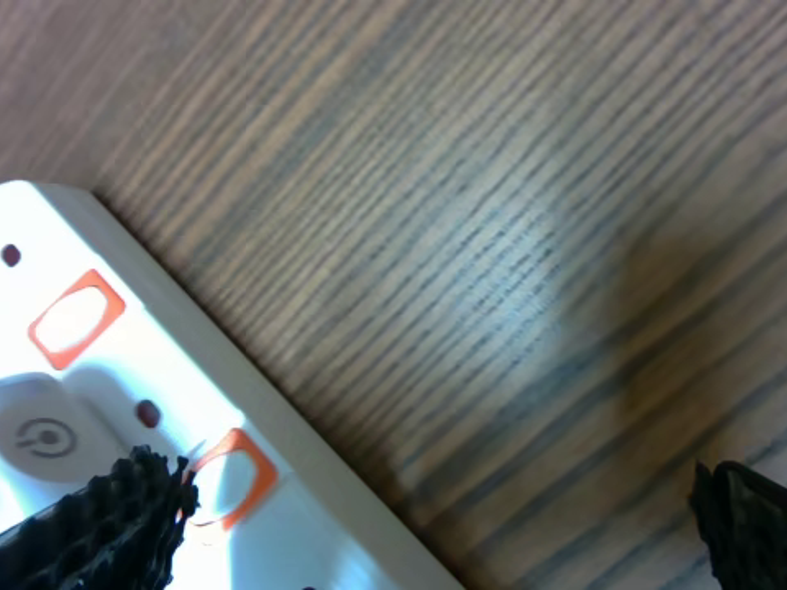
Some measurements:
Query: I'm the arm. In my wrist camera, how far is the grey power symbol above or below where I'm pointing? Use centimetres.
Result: Up: 0.6 cm
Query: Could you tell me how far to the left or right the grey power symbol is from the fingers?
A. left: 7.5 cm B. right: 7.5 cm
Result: A
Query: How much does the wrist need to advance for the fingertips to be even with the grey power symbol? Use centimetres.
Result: 0.6 cm
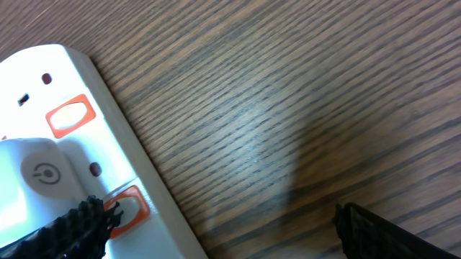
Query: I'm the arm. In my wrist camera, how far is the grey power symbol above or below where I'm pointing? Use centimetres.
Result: Up: 1.9 cm
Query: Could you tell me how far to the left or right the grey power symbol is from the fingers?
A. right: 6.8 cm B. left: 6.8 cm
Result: B
